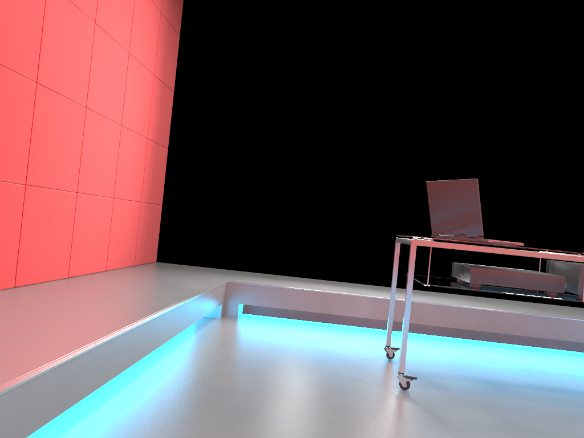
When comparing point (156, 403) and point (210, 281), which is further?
point (210, 281)

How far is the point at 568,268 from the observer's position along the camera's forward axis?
247 centimetres

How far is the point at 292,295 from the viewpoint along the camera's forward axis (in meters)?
3.53

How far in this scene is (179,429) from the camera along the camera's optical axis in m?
1.61

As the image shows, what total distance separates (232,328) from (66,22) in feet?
6.50

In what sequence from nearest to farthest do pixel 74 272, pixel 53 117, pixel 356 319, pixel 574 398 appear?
pixel 574 398 < pixel 53 117 < pixel 74 272 < pixel 356 319

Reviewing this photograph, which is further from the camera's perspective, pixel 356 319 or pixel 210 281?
pixel 356 319

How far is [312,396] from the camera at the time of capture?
205cm

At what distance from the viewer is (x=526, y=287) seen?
2.38 m

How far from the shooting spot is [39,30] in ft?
7.99

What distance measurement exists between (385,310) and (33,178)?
2.31 m

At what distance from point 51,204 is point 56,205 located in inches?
2.2

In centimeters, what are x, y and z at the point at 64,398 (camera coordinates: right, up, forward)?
(-63, -50, 140)

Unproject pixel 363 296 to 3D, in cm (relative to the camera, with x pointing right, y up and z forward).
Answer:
(49, -54, 349)

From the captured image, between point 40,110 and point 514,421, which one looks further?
point 40,110

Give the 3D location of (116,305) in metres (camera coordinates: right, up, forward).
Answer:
(-0.78, -0.39, 2.25)

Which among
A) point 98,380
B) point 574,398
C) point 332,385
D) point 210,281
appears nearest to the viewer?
point 98,380

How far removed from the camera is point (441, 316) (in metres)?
3.45

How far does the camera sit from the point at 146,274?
351 centimetres

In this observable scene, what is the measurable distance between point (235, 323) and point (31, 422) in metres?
2.15

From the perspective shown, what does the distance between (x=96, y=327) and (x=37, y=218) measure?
3.42 ft

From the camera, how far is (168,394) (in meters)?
1.91

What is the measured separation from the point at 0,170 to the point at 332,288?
2.33 meters
